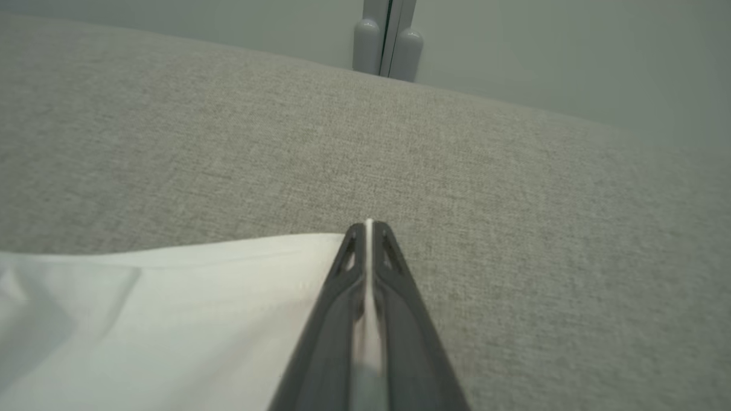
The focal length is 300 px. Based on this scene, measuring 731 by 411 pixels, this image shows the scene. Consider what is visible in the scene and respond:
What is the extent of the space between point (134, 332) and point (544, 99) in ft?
1.912

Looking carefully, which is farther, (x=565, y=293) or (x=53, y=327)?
(x=565, y=293)

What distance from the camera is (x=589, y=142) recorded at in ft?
0.523

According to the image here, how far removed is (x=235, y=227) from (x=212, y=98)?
0.075 meters

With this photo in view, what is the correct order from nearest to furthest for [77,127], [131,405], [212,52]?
[131,405], [77,127], [212,52]

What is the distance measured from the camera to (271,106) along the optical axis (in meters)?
0.138

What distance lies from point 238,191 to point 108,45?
13.9 centimetres

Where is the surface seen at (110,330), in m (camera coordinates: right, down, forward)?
(-0.067, 0.033, 0.074)

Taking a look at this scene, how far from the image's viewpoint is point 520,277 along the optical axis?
10.2cm

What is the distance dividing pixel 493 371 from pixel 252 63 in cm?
17.7

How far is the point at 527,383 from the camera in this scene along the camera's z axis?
8.3 centimetres

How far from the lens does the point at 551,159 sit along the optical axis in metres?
0.144

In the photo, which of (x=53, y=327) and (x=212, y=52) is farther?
(x=212, y=52)

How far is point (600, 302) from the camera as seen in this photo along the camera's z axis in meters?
0.100

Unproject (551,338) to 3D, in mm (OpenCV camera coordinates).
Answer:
(57, 41, 91)

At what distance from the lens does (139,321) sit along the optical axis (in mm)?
76

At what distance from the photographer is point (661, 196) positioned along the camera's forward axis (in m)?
0.139
